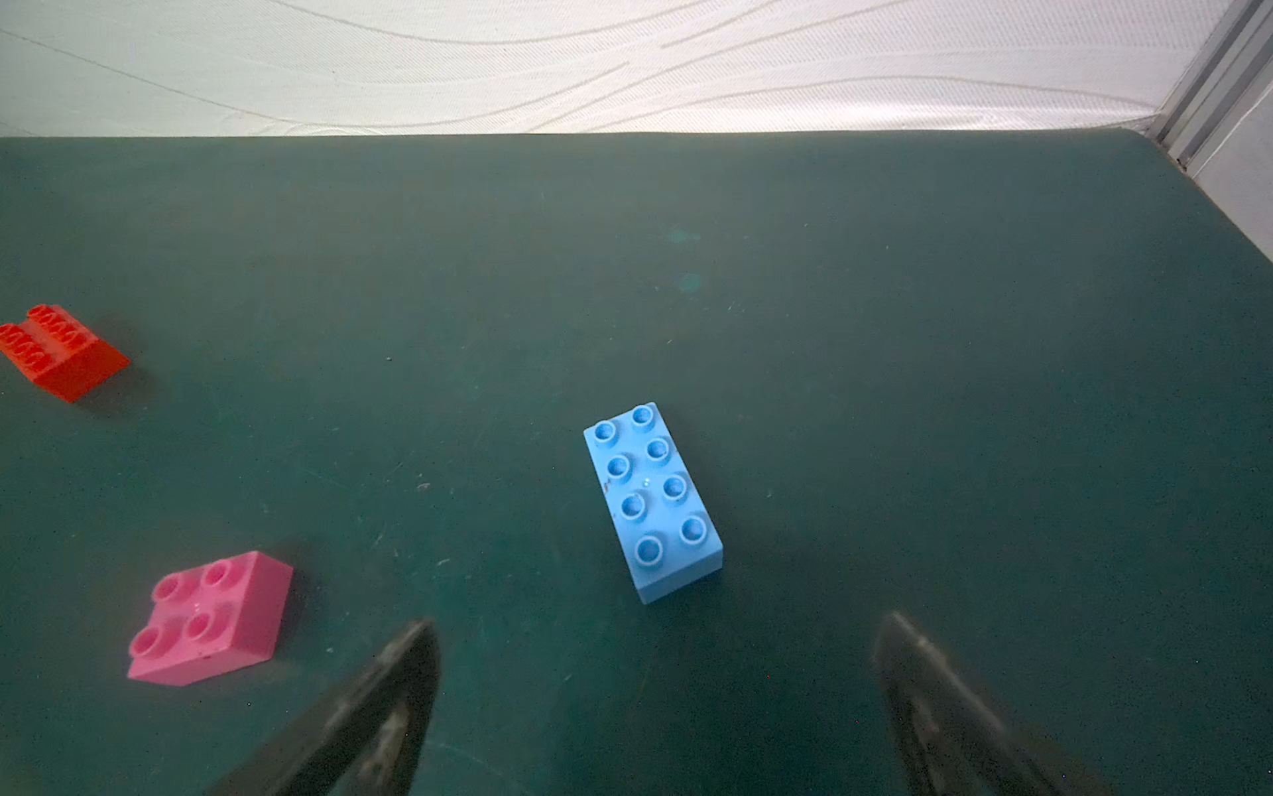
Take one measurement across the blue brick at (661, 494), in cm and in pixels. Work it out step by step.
Real span ~ 3.1 cm
Edges: (612, 517), (692, 481)
Apparent span = sqrt((692 - 612)**2 + (517 - 481)**2) = 88 px
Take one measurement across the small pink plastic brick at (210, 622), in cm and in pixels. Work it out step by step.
Real span ~ 3.8 cm
Edges: (195, 568), (224, 672)
Apparent span = sqrt((224 - 195)**2 + (672 - 568)**2) = 108 px
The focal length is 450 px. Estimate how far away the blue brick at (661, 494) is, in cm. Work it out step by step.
Depth = focal length * real span / apparent span = 450 * 3.1 / 88 = 15.9 cm
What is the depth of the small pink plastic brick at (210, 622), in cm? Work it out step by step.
Depth = focal length * real span / apparent span = 450 * 3.8 / 108 = 15.8 cm
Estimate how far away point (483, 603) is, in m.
0.169
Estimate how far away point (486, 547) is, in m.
0.182
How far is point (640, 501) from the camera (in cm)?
16.3
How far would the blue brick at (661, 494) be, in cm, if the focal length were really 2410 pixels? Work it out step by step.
Depth = focal length * real span / apparent span = 2410 * 3.1 / 88 = 84.9 cm
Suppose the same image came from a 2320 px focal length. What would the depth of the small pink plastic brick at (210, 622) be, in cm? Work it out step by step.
Depth = focal length * real span / apparent span = 2320 * 3.8 / 108 = 81.6 cm
